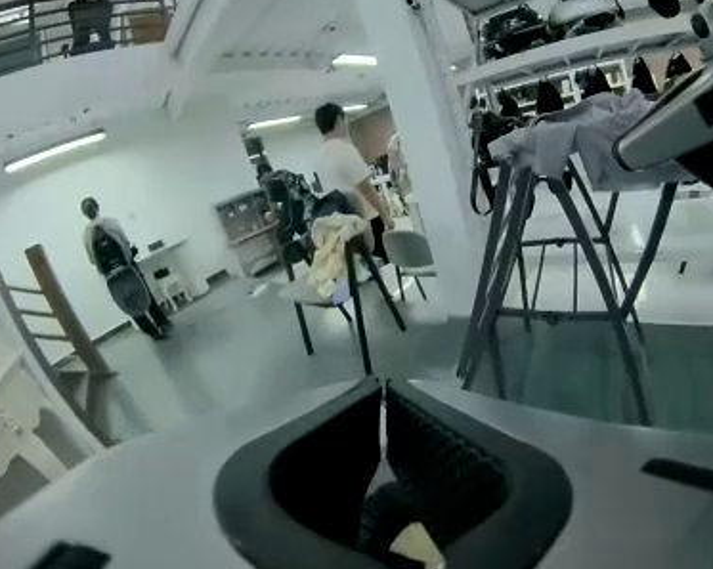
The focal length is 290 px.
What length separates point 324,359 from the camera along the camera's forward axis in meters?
1.592

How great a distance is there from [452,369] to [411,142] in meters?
1.022

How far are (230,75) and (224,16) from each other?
140.1 cm

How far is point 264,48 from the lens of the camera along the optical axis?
2657 millimetres

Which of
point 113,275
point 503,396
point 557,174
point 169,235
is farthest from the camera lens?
point 169,235

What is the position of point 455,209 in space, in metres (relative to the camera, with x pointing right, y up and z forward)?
(0.442, 0.330, 1.199)

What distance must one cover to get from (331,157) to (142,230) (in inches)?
114.83

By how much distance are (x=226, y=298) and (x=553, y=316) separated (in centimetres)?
316.6

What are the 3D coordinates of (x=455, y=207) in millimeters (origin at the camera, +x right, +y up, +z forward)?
(441, 337, 1193)

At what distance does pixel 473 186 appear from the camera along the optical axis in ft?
3.628

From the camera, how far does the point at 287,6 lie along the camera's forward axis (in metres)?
1.917

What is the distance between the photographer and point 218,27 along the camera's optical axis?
1.630 metres

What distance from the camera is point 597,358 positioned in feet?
2.983

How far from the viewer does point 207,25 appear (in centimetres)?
159.5

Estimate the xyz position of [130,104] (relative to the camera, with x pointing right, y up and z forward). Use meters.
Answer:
(-2.729, 1.998, 2.521)

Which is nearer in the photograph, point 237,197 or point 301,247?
point 301,247

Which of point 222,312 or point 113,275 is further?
point 222,312

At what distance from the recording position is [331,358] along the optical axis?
1.584 meters

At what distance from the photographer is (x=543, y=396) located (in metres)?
0.902

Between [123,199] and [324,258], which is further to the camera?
[123,199]

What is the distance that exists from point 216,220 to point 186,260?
0.760m

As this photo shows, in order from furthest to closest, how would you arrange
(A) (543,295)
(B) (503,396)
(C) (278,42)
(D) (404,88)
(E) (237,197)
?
(E) (237,197)
(C) (278,42)
(A) (543,295)
(D) (404,88)
(B) (503,396)

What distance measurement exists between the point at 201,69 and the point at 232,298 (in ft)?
7.914
